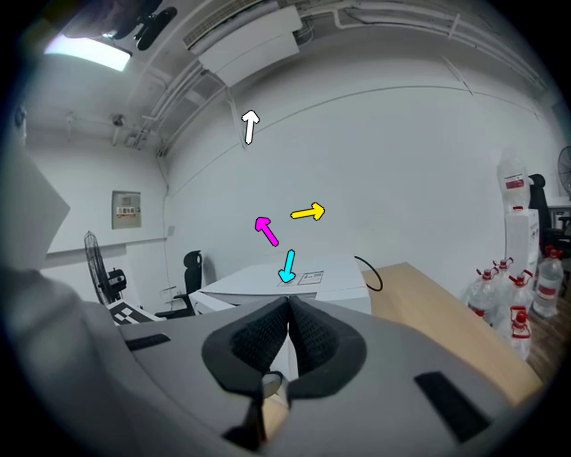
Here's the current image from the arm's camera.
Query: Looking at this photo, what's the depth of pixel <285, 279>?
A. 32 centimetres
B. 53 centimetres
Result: A. 32 centimetres
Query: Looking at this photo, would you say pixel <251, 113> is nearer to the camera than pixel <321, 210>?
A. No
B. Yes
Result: A. No
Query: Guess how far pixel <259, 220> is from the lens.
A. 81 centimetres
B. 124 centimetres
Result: B. 124 centimetres
